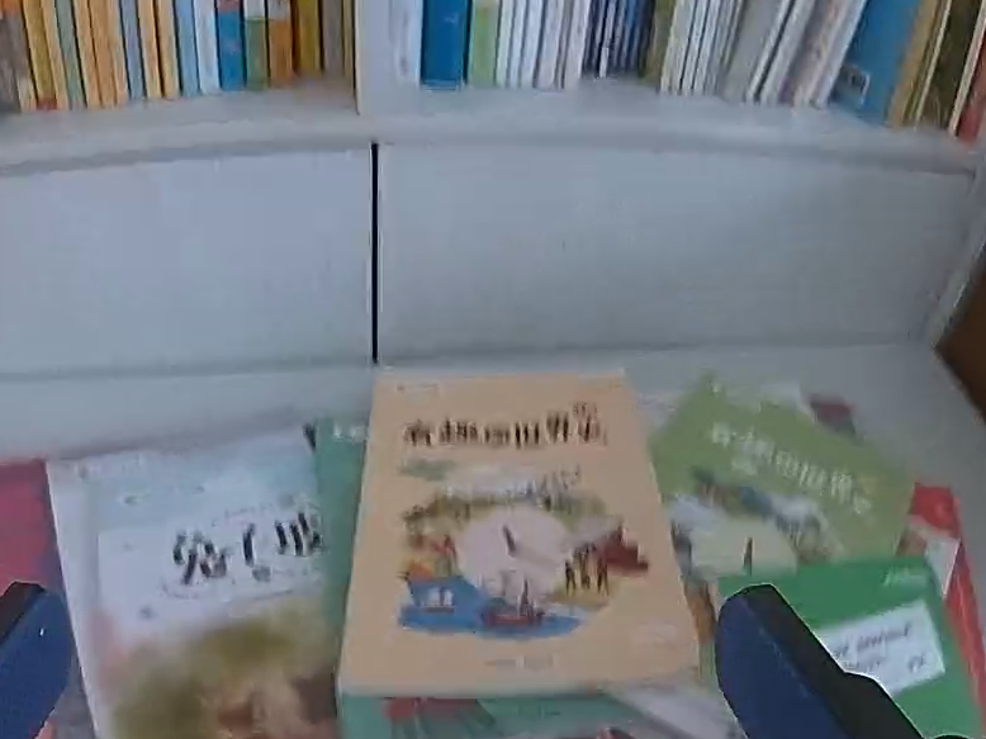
**Reading the picture upward from its lower edge, which comes last, the teal book at <377, 730> or the tan picture book at <510, 553>?
1) the teal book
2) the tan picture book**
2

**Starting above the tan picture book at <510, 553>, does the gripper need to move right in the image to reach the thin green book at <883, 621>?
1) yes
2) no**
1

**Which way should the camera pan to bring the thin green book at <883, 621> to the centre of the view, right or left?
1) left
2) right**
2

